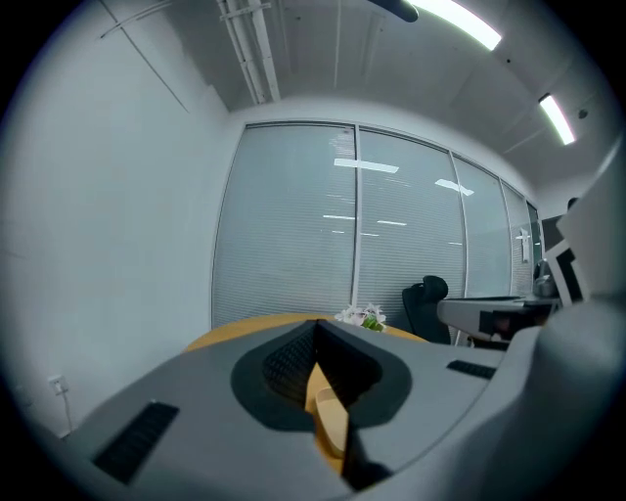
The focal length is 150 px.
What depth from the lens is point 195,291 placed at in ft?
2.684

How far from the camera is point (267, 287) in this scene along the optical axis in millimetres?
951

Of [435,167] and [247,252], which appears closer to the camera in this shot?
[247,252]

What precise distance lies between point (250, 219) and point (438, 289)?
4.507ft

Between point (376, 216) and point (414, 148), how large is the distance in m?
0.896

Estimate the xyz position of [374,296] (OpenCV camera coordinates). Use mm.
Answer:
(422, 323, 979)

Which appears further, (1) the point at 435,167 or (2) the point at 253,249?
(1) the point at 435,167

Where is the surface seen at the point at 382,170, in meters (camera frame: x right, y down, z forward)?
(0.556, -0.650, 1.053)

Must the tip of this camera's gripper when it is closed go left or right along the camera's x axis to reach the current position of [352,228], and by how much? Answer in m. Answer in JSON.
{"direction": "right", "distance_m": 0.259}

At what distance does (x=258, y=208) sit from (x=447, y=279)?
64.42 inches

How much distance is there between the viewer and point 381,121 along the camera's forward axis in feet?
3.532

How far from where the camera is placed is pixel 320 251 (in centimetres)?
98.7

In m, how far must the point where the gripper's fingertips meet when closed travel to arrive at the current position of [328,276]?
0.879

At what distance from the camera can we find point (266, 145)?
1033mm

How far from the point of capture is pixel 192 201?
82.4 centimetres

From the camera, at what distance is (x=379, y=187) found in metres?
1.040

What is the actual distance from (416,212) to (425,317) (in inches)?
31.12

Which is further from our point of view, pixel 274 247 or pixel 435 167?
pixel 435 167

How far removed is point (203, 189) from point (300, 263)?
0.927 m

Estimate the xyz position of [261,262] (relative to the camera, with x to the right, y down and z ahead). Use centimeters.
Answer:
(-35.7, 8.2, 96.2)

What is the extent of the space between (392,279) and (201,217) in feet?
4.797

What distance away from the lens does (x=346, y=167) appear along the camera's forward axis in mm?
1045

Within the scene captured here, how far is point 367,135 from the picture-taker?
1077mm

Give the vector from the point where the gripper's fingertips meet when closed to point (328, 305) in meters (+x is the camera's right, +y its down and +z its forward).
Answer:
(0.084, 0.321, 0.851)

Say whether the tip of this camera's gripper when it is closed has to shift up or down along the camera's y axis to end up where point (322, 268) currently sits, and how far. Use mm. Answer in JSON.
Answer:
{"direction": "down", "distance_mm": 68}
